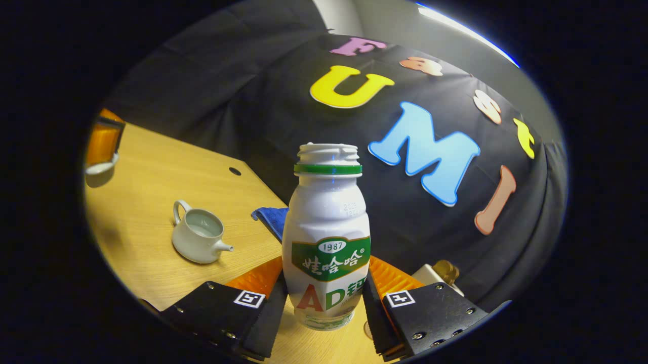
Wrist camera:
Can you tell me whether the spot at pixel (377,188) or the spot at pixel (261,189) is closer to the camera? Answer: The spot at pixel (377,188).
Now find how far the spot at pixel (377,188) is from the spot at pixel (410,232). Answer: 19.6 centimeters.
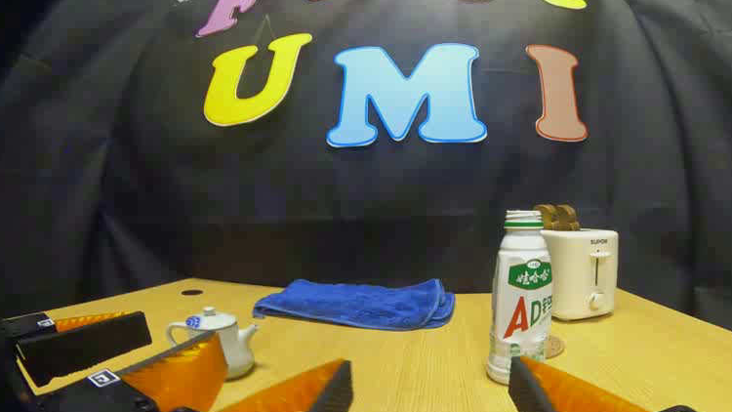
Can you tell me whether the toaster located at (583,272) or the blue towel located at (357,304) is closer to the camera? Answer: The toaster.
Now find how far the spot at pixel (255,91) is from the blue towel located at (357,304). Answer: 63.5 centimeters.
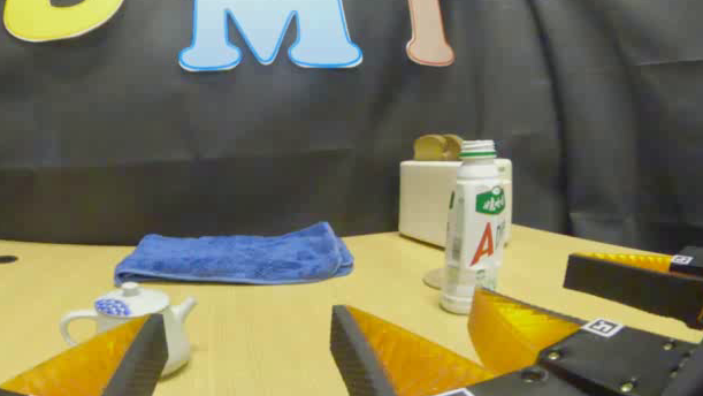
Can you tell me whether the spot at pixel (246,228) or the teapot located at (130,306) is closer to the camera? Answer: The teapot located at (130,306).
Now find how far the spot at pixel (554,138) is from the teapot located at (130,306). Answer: 106.4 centimeters.
